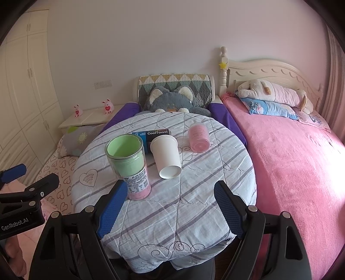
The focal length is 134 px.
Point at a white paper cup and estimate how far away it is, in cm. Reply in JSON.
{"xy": [167, 158], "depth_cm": 30.0}
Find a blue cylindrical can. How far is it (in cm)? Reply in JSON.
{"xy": [154, 136], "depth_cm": 36.3}
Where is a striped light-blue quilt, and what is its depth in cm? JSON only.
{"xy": [172, 207], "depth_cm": 25.4}
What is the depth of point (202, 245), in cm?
19.1
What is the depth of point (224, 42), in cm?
90.2
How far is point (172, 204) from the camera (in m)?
0.26
